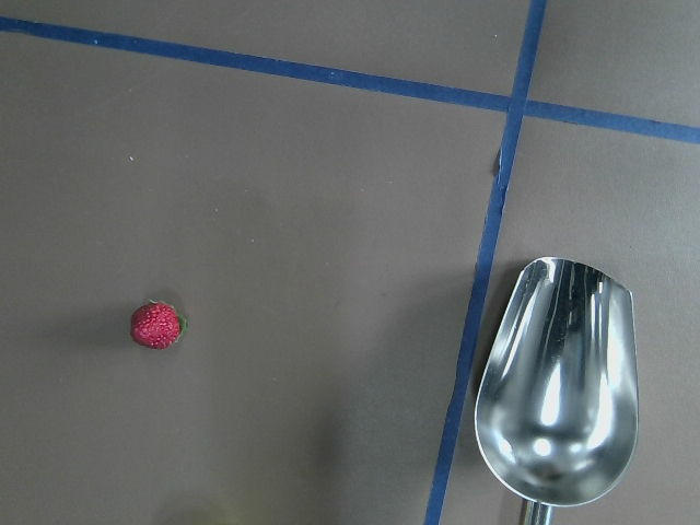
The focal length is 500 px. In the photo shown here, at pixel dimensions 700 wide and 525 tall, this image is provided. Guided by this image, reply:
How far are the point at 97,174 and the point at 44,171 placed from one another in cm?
3.9

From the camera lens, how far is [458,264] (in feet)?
1.114

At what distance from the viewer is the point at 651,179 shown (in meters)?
0.327

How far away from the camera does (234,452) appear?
36.2 cm

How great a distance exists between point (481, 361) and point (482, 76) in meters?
0.190

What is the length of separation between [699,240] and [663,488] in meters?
0.171

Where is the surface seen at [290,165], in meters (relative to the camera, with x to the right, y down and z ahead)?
(-0.040, -0.064, 0.342)

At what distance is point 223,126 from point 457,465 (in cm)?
28.4

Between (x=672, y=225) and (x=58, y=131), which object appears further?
(x=58, y=131)

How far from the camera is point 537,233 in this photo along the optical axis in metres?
0.334

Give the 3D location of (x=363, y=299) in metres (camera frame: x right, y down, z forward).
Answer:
(0.009, 0.026, 0.346)

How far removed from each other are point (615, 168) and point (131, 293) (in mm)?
338

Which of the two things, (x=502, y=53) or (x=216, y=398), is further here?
(x=216, y=398)

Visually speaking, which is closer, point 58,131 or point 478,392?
point 478,392

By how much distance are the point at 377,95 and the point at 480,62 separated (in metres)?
0.069

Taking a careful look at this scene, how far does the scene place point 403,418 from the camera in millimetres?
351

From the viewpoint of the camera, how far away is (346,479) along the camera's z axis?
0.358 m

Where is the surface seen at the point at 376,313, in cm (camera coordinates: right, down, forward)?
(1.8, 3.6, 34.6)

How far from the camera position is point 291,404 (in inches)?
14.01

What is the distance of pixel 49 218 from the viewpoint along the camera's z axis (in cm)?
35.6

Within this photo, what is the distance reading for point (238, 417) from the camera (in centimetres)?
35.9
